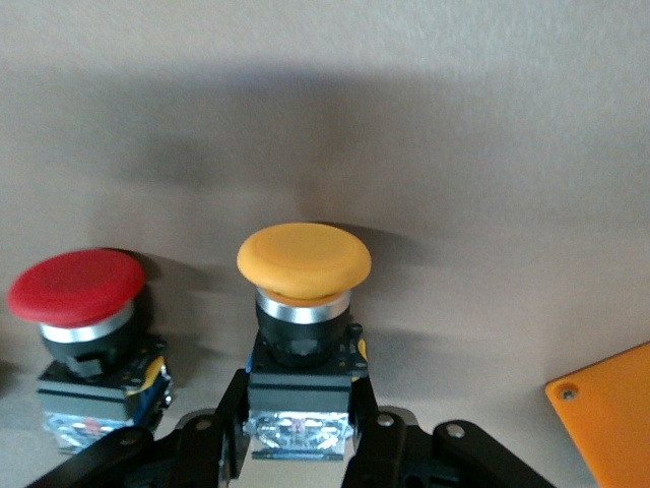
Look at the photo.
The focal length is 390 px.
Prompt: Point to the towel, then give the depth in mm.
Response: This photo doesn't show any towel.

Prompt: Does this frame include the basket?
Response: No.

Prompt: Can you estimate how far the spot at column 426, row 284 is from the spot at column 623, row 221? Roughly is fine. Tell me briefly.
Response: 65 millimeters or so.

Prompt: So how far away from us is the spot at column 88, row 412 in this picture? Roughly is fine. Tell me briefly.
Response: 138 millimeters, roughly.

